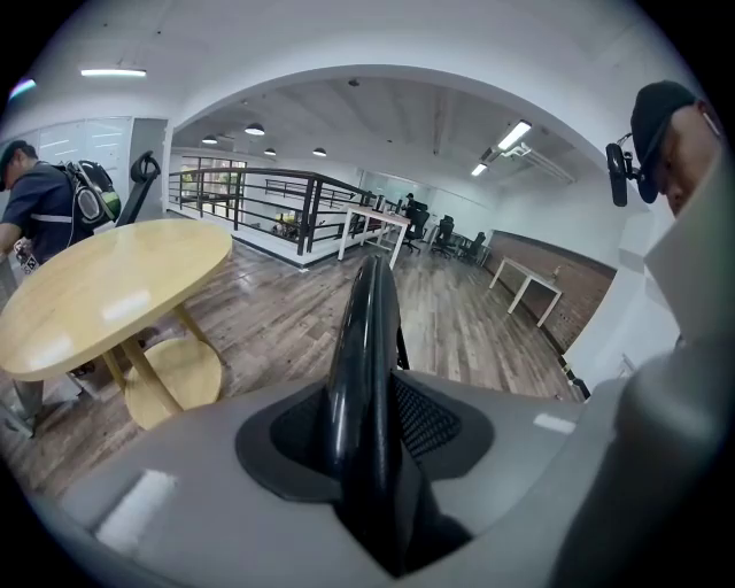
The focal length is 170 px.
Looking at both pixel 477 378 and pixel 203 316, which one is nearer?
pixel 203 316

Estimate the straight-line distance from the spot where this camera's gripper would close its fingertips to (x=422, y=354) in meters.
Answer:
1.229

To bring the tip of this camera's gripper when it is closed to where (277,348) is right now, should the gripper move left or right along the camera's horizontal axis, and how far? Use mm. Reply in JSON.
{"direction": "left", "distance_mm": 504}

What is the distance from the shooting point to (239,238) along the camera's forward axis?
80.01 inches

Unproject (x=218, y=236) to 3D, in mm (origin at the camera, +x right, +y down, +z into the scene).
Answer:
(-342, -127, 333)

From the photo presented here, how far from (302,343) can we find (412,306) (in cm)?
118.6

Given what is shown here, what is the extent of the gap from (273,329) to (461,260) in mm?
5491

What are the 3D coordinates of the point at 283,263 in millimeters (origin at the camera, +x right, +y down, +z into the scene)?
(-903, -294, 1862)

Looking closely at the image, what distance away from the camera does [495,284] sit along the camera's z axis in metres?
3.792

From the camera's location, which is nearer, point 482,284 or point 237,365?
point 237,365

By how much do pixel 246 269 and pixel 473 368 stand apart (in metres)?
2.237

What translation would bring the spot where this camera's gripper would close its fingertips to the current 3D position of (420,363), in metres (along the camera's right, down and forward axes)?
(0.393, 0.457, 0.989)

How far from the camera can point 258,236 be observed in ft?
7.111

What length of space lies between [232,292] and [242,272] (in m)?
0.347

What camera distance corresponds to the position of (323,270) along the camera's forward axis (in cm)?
195.9

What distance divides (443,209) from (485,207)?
1296mm

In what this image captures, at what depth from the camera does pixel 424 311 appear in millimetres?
1729

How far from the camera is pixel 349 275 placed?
6.635ft

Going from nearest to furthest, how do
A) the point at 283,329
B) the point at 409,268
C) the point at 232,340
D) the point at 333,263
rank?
the point at 232,340
the point at 283,329
the point at 333,263
the point at 409,268

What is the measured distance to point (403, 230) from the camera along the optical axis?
1986 millimetres

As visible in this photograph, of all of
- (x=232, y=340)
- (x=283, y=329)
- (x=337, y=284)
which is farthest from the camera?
(x=337, y=284)

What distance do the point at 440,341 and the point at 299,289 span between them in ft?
4.304

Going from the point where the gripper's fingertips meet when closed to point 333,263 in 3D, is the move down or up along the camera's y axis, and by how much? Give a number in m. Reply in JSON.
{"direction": "up", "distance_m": 0.387}

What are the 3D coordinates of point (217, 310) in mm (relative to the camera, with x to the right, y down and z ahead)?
(-1015, 151, 1003)

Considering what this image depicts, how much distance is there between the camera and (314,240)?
205.6cm

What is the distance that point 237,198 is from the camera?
1.915 meters
